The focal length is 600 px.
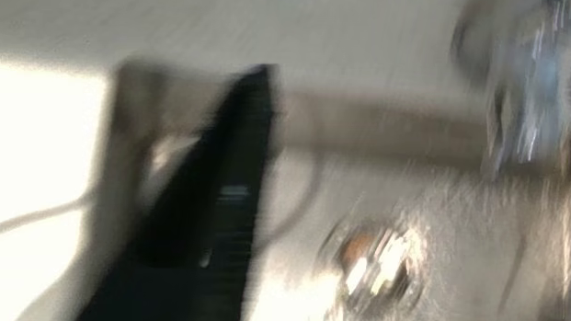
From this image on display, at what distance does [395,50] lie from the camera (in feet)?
1.407

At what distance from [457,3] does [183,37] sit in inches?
7.95

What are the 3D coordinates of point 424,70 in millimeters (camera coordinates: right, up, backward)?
(102, 66, -433)

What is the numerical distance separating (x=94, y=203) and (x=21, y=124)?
0.061 metres

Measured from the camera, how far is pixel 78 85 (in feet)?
1.245

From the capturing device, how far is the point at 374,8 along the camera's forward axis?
42.6 cm

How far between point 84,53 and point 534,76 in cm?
27.9

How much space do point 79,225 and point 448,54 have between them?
27.2cm

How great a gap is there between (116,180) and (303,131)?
125 millimetres

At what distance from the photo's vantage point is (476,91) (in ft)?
1.427

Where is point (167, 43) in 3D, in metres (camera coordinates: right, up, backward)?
(-0.075, 0.075, -0.396)

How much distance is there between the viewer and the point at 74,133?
0.376m

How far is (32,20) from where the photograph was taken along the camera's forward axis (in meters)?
0.376

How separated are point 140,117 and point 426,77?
0.200 m

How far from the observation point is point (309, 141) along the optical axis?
42.9 cm

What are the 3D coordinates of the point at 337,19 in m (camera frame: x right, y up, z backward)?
(0.037, 0.100, -0.421)

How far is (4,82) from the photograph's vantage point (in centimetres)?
36.9

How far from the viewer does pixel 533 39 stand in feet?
1.150
